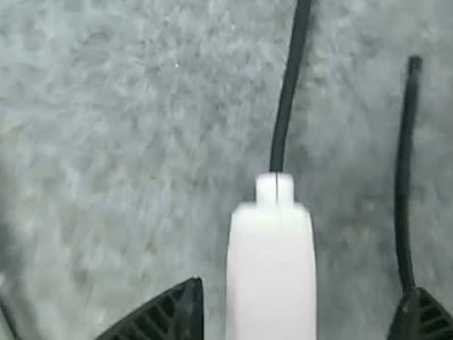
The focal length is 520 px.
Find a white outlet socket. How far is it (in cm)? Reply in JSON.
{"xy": [270, 318], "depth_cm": 12.2}
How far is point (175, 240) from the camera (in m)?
0.153
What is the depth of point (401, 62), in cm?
15.1
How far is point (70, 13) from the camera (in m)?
0.149
